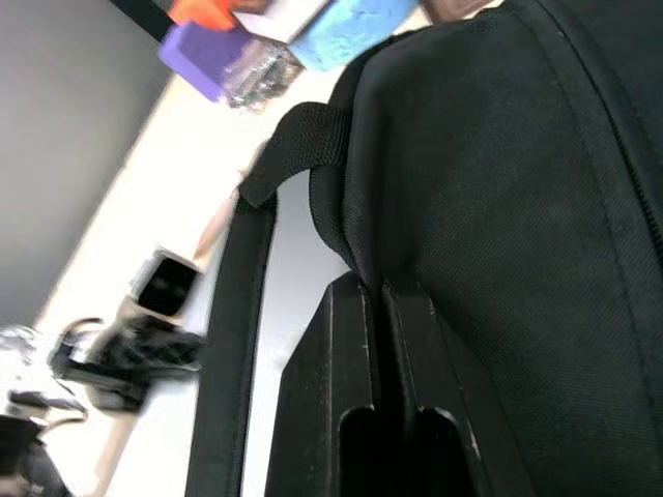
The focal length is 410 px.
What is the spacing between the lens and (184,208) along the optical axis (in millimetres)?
475

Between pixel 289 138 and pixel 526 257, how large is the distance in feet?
0.220

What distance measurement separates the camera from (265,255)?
12.3 cm

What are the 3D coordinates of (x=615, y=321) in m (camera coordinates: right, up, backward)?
(0.060, -0.016, -0.087)

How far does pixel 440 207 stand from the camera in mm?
112

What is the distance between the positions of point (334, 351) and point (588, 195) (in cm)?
7.8

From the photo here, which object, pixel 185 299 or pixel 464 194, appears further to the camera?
pixel 185 299

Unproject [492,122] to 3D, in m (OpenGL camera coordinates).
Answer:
(0.046, 0.036, -0.119)

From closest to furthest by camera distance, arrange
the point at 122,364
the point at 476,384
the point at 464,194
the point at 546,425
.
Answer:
the point at 476,384
the point at 546,425
the point at 464,194
the point at 122,364

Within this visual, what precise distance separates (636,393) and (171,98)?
794 mm

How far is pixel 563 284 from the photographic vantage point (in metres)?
0.094

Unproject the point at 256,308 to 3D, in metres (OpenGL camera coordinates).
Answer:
(-0.022, -0.017, -0.115)

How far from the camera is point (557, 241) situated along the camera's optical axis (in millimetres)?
98

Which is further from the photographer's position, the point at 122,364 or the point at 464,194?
the point at 122,364

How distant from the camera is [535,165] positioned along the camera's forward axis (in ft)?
0.358

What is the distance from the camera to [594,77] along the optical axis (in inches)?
4.54

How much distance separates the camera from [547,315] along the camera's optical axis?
92 mm

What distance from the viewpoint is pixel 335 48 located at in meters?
0.398

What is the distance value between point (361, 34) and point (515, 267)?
357mm

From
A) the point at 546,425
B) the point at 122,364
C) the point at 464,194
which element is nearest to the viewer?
the point at 546,425

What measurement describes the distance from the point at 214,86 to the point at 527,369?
1.731ft

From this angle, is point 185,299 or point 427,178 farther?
point 185,299

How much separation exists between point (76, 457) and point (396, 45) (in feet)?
1.480
